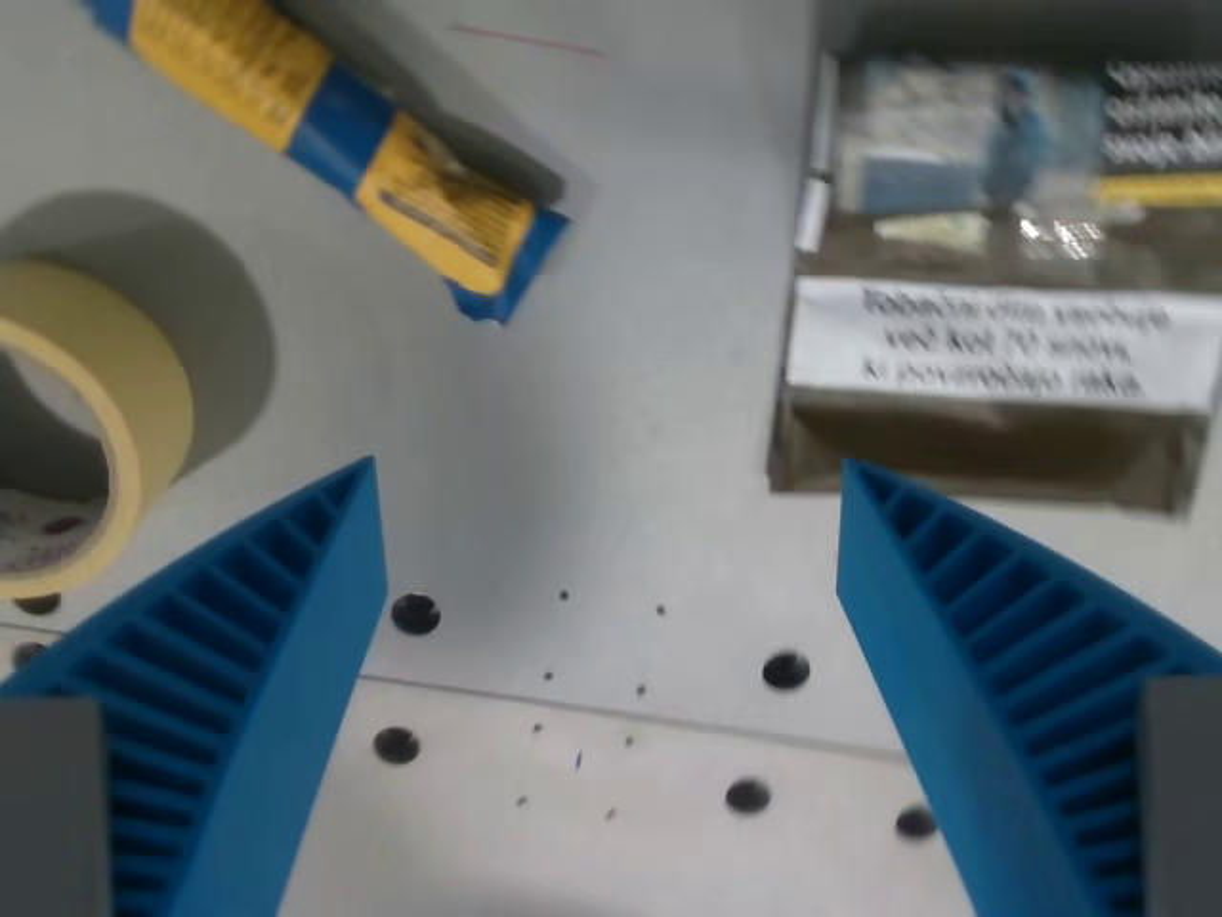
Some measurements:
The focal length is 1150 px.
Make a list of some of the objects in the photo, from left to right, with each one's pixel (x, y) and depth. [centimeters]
1. beige masking tape roll: [63, 321], 34.1 cm
2. yellow blue snack bar: [262, 71], 31.3 cm
3. brown tobacco pouch: [1125, 451], 39.3 cm

